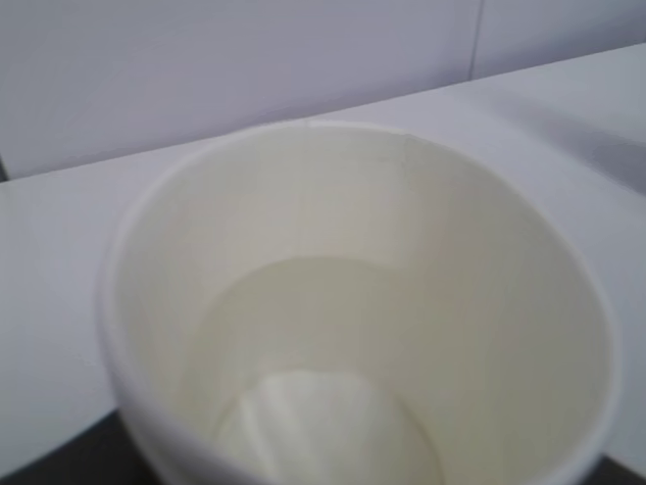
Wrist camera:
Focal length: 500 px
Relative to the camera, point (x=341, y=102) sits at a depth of 40 cm.
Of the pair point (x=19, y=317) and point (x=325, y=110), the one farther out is point (x=325, y=110).
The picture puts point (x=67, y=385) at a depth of 18 cm.
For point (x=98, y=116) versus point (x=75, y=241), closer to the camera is point (x=75, y=241).
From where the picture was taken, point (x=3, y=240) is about 25 cm away.
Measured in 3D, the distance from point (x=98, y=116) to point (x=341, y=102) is 18 cm.
